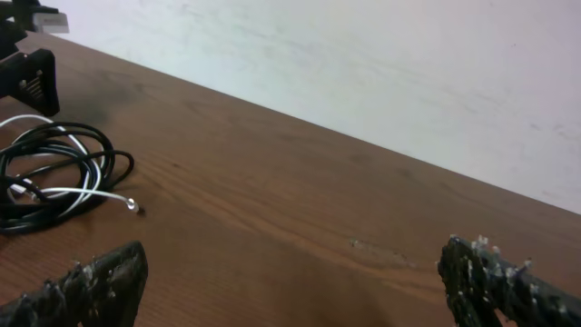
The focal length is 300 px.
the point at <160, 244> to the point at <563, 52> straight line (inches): 26.6
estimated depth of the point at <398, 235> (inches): 15.8
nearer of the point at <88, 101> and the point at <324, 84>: point at <88, 101>
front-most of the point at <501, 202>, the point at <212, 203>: point at <212, 203>
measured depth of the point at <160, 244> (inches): 11.6
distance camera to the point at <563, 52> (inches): 19.3
